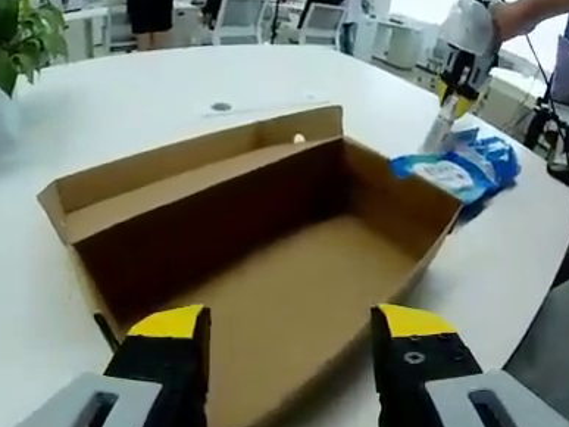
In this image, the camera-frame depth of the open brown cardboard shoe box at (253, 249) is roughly 12 in.
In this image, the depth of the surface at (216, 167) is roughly 16 in.
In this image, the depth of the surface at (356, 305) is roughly 11 in.
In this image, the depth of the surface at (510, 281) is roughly 12 in.
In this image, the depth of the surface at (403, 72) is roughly 155 in.
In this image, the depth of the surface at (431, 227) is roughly 11 in.
